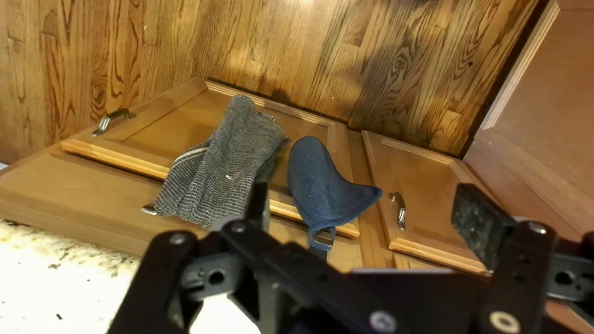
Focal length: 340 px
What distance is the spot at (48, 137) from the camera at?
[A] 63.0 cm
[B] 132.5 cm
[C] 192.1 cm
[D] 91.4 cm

B

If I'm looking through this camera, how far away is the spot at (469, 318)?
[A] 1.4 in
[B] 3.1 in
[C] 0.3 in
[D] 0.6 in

B

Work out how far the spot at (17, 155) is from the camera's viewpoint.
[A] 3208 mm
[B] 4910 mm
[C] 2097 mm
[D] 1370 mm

D

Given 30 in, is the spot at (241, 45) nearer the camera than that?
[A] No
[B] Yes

A

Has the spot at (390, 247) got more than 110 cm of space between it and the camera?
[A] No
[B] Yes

A

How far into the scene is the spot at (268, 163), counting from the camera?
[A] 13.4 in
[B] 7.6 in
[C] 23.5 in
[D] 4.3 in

C

